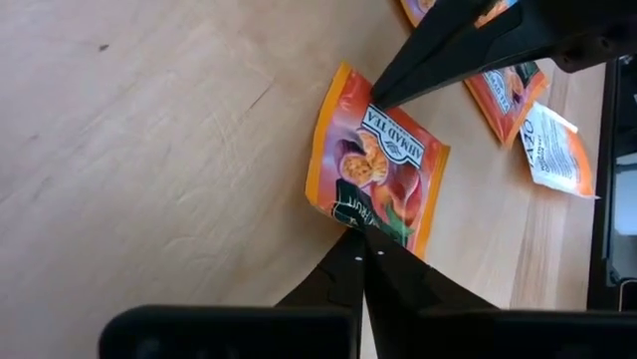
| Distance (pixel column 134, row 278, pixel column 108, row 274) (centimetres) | 0.6 |
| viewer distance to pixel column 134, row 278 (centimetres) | 7.7 |
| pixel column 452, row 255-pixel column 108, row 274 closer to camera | pixel column 108, row 274 |
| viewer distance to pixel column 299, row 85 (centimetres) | 11.3 |
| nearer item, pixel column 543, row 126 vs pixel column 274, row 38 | pixel column 274, row 38 |
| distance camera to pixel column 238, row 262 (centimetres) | 9.2 |
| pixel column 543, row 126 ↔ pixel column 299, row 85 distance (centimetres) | 19.0 |
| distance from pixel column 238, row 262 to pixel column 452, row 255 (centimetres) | 9.9 |
